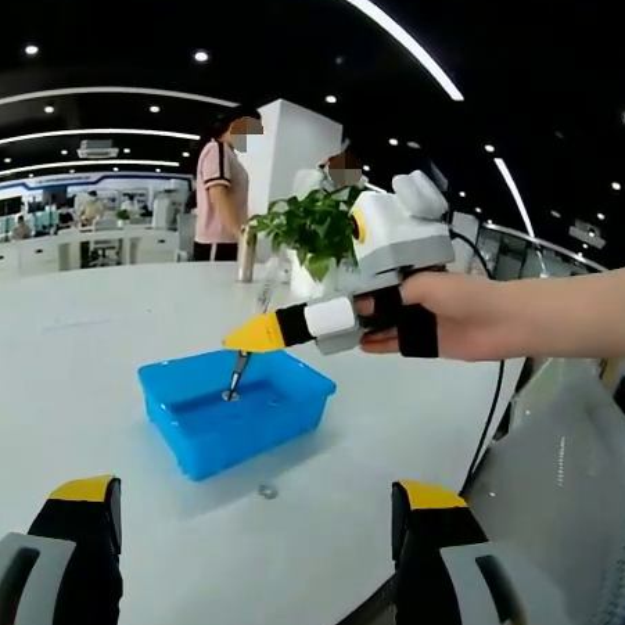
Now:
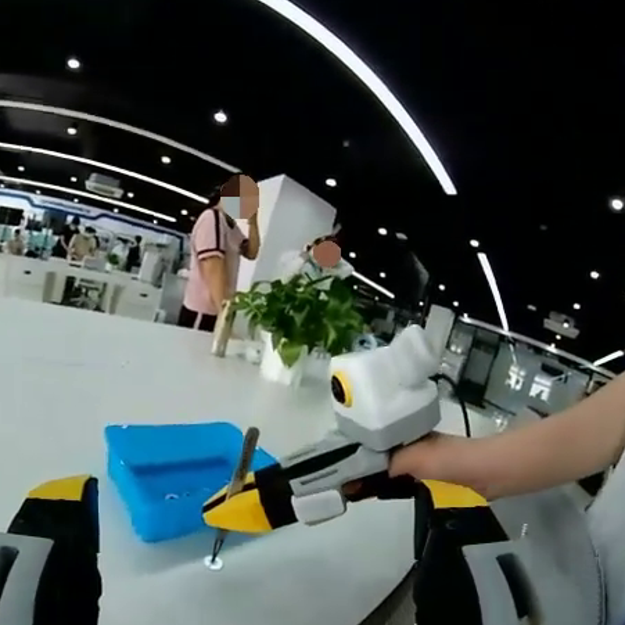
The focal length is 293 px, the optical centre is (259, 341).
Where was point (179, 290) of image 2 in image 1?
[193, 227]
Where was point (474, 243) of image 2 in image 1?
[489, 148]
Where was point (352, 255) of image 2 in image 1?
[366, 168]
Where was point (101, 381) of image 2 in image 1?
[130, 329]
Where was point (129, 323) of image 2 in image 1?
[150, 269]
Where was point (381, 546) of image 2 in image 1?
[435, 459]
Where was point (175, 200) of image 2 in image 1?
[174, 144]
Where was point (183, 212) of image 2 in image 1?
[185, 154]
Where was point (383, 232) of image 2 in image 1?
[394, 142]
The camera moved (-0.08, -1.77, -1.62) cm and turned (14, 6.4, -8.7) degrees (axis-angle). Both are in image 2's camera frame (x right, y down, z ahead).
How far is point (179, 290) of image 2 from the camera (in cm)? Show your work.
Same point in image 1: (193, 227)
Lens distortion: too large to triangulate
Depth by eye: about 259.2 cm
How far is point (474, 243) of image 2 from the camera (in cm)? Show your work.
Same point in image 1: (489, 148)
Lens distortion: too large to triangulate
Depth by eye: about 276.8 cm
